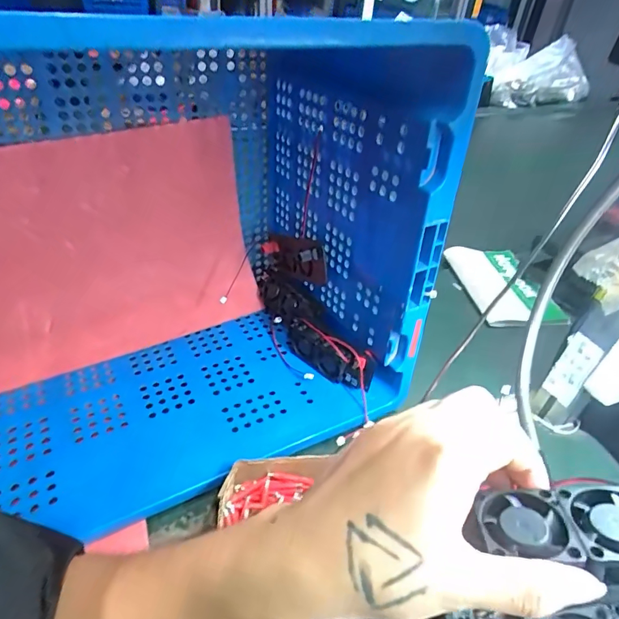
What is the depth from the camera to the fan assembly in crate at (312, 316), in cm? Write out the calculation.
Edges: (274, 233), (342, 384)
Real size parallel to the image plane ~ 21.7 cm
Apparent size = sqrt((342 - 274)**2 + (384 - 233)**2) = 166 px
Focal length ~ 440 px
Depth = focal length * real size / apparent size = 440 * 21.7 / 166 = 57.5 cm
